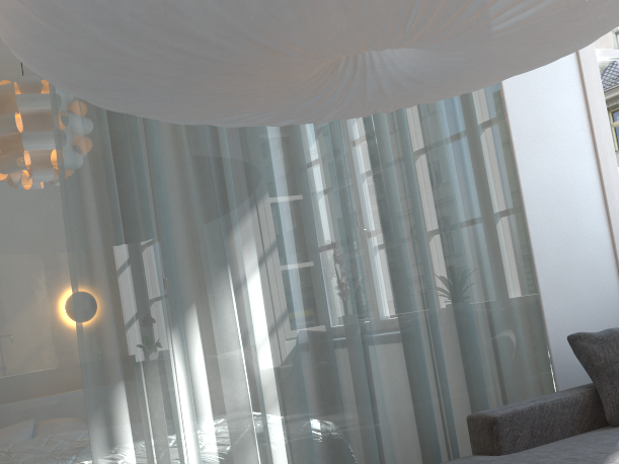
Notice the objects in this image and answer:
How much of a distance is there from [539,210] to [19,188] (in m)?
2.00

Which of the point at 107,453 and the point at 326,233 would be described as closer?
the point at 107,453

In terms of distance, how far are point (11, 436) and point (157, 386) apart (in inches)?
17.3

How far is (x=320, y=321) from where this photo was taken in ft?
10.0

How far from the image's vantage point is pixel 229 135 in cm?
302

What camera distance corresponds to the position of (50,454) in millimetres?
2601

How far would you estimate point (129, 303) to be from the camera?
277cm

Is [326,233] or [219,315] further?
[326,233]

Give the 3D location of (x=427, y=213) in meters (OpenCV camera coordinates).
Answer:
(0.44, -0.07, 3.33)

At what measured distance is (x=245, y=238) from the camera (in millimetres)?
2983

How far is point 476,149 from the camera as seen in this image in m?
3.49

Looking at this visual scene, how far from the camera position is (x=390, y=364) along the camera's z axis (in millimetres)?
3158

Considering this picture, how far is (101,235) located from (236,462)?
2.71 ft

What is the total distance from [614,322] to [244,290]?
166 cm

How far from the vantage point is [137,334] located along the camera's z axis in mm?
2769

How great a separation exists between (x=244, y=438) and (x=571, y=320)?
58.3 inches

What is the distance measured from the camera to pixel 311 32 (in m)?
1.56

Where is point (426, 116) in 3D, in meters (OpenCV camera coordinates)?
(0.44, -0.44, 3.40)

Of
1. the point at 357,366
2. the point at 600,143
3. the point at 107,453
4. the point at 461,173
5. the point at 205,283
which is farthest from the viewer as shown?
the point at 600,143

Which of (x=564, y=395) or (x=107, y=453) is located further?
(x=564, y=395)

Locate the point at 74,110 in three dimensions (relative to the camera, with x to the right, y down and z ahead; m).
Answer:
(-0.72, -0.37, 2.79)

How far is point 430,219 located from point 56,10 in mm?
2025

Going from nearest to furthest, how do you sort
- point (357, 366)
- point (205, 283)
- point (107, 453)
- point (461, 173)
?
point (107, 453) < point (205, 283) < point (357, 366) < point (461, 173)
